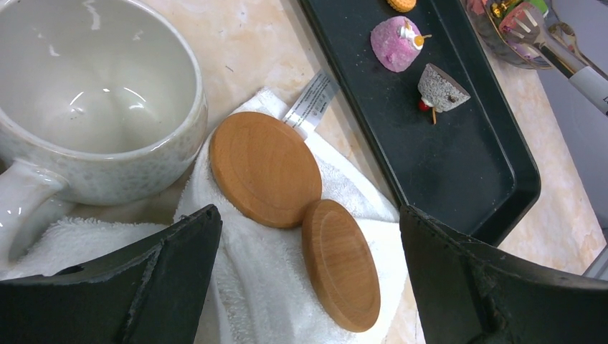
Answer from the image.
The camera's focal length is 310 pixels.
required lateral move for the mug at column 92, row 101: left
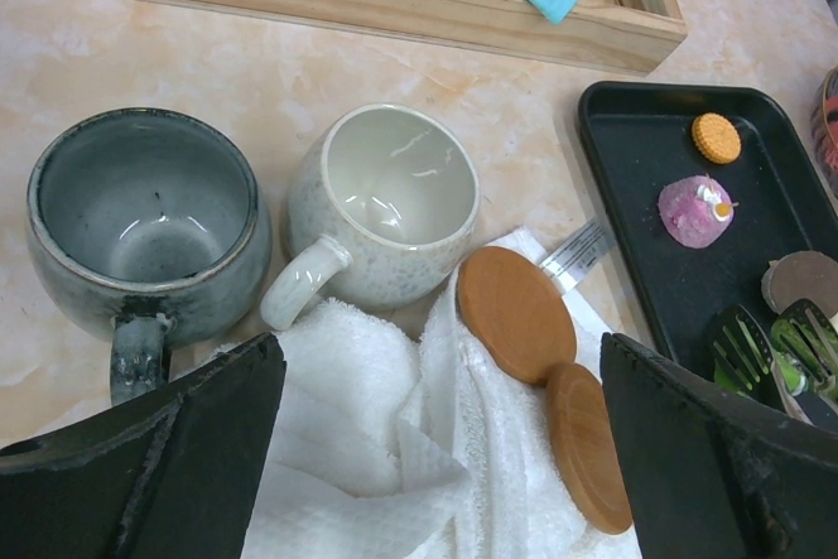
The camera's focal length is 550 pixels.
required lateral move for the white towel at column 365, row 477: left
